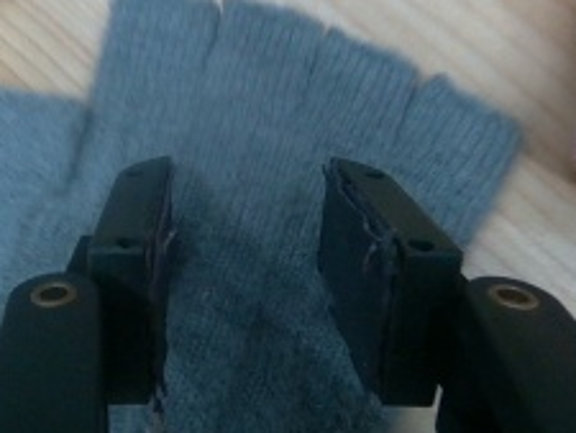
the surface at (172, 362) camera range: 3.7 inches
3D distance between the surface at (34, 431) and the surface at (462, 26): 5.0 inches
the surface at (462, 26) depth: 5.4 inches
